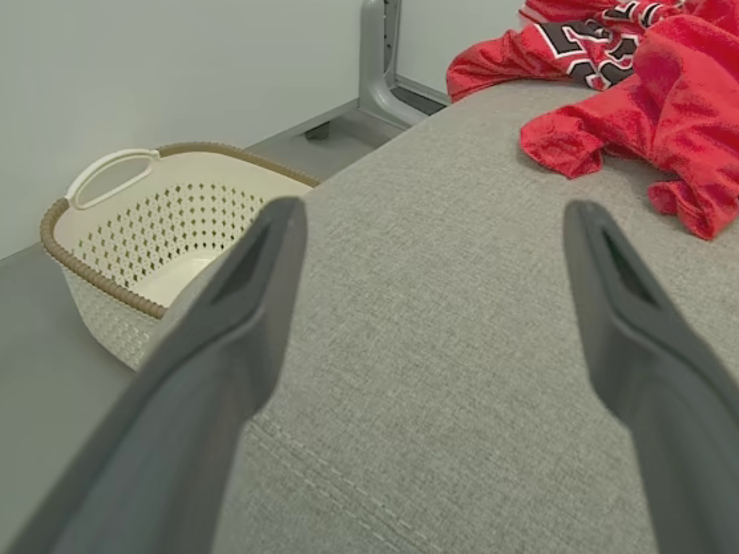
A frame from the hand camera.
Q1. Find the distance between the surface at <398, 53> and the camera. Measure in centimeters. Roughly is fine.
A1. 110 cm

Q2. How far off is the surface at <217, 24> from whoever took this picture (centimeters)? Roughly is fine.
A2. 75 cm

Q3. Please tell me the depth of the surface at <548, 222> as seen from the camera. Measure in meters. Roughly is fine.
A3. 0.32 m

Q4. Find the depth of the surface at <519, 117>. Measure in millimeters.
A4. 423 mm

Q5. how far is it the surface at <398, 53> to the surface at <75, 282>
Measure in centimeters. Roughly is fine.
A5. 70 cm

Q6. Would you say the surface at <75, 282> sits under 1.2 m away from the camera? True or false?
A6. true

